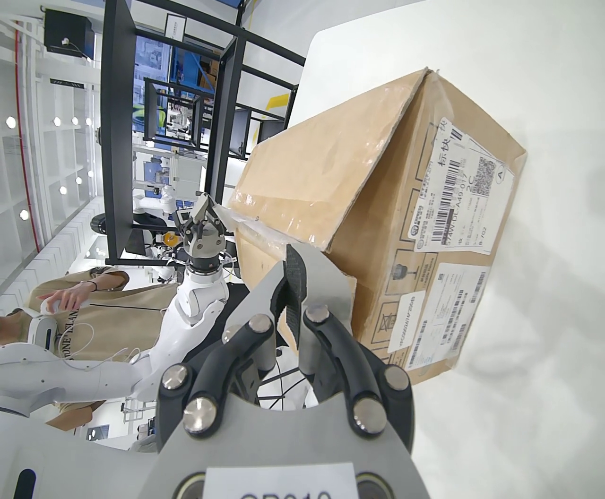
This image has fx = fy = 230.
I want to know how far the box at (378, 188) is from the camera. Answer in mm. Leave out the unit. 148
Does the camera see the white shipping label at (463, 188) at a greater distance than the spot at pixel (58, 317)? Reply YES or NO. NO
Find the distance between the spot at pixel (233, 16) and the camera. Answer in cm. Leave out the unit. 264.2
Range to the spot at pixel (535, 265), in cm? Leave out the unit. 18.8
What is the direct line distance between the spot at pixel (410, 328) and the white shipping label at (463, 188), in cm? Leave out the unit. 11.4
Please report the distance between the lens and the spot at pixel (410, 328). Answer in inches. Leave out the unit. 7.1
